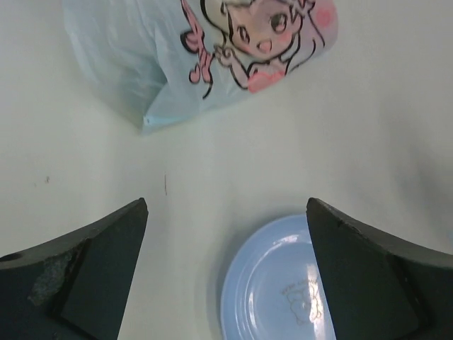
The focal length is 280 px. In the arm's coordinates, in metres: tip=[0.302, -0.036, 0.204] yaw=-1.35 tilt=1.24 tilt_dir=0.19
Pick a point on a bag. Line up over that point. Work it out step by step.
Bag: at (177, 59)
Where the gripper would land: (213, 239)
Offset right in the picture ≈ -0.043 m
Offset up in the picture ≈ 0.164 m
Picture right, in the arm's axes = (cos(yaw), sin(yaw)) = (cos(-1.35), sin(-1.35)) = (0.219, -0.976)
Picture up, in the arm's axes = (-sin(yaw), cos(yaw)) = (0.976, 0.219)
Move = offset right × picture right + offset up × picture up = -0.043 × (0.219, -0.976) + 0.164 × (0.976, 0.219) = (0.151, 0.078) m
Target = tip + move = (0.302, -0.036) + (0.151, 0.078) = (0.453, 0.042) m
Length of the move = √(0.151² + 0.078²) = 0.170 m
Already lined up (within 0.02 m)? 0.170 ≥ 0.02, so no
